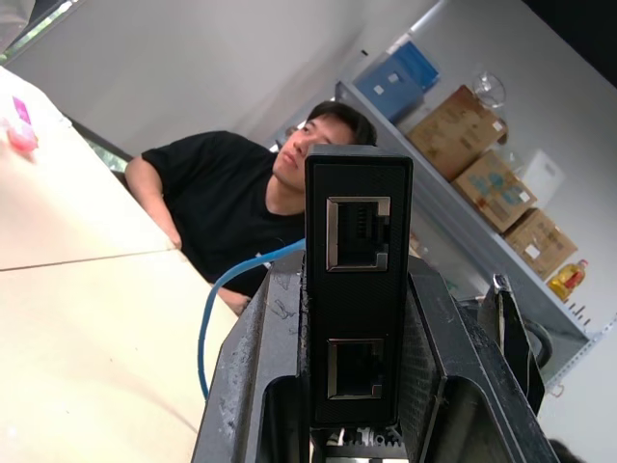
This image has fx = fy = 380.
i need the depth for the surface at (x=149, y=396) About 30.4 centimeters from the camera.
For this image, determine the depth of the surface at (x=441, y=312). 6.8 centimeters from the camera.
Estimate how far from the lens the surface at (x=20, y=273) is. Looks like 29.0 centimeters.
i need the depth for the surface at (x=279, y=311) That's 7.0 centimeters.
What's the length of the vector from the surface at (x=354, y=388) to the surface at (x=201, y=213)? I'd say 89.8 centimeters.
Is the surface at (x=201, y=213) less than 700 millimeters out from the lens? No
